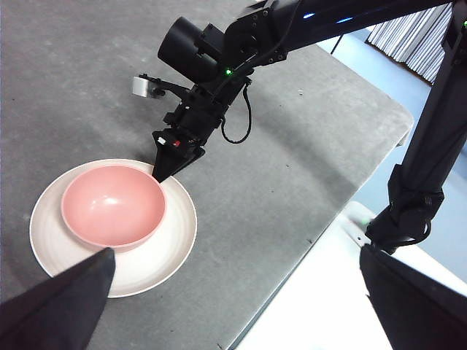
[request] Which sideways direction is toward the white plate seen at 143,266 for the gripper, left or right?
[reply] Left.
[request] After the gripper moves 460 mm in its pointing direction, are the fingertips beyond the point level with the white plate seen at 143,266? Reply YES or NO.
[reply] YES.
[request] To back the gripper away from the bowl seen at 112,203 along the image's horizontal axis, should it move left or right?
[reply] Right.
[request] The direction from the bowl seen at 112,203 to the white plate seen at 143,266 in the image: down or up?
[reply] Down.
